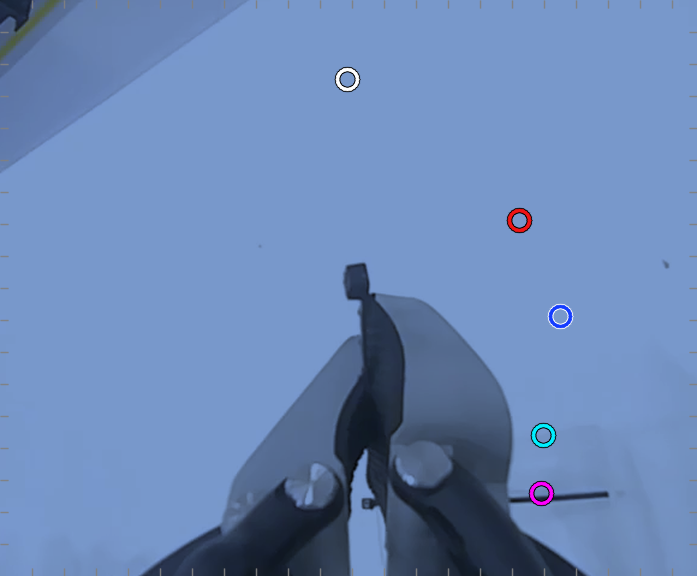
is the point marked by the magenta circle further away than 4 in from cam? yes
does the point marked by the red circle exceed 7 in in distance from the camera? yes
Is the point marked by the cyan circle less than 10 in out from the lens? yes
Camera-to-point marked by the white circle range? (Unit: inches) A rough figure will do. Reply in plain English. The camera sees the point marked by the white circle at a depth of 14 in.
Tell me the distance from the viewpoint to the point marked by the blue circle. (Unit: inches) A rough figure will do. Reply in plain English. The camera is separated from the point marked by the blue circle by 9 in.
